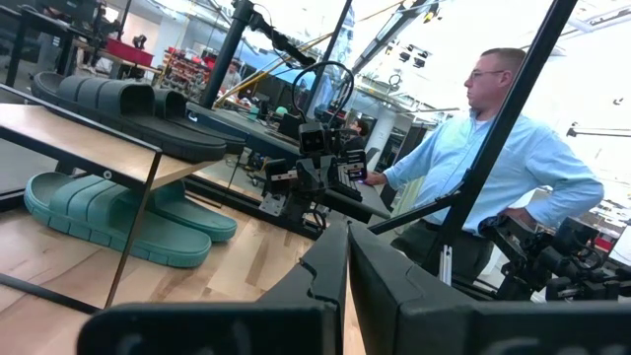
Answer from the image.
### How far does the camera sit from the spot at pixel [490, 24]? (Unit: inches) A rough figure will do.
approximately 127 in

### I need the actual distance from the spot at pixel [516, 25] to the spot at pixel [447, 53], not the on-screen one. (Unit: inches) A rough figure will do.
approximately 26 in

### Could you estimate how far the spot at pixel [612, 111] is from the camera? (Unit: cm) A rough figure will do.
approximately 263 cm

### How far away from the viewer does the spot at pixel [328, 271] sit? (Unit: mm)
approximately 70 mm

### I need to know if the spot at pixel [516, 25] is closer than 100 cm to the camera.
no

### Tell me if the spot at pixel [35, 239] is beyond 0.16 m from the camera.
yes

